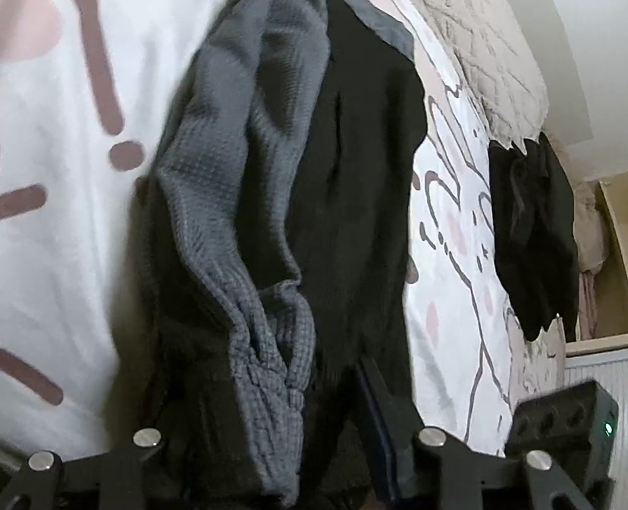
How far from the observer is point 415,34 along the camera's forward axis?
1.721ft

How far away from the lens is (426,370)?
0.264 metres

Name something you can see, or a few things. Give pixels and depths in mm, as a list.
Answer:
- grey waffle sleeve [245,201]: 138 mm

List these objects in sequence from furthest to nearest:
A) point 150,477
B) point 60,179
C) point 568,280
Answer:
1. point 568,280
2. point 60,179
3. point 150,477

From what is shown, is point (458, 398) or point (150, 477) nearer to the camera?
point (150, 477)

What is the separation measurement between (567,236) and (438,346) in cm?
38.3

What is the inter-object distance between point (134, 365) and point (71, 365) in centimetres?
2.3

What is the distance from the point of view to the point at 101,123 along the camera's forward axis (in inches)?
4.25

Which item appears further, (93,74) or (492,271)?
(492,271)

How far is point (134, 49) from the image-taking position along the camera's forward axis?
0.124m

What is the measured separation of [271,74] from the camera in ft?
0.535

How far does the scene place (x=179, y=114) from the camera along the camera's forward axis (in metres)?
0.136

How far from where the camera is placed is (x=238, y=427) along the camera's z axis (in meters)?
0.085

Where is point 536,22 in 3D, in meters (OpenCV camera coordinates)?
(0.795, -0.824, 0.913)

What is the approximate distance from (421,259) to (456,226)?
0.143 m

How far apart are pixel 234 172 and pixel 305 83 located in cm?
6.7

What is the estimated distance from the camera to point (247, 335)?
10.2 cm

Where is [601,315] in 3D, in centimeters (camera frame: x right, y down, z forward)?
(119.3, 22.7, 114.8)
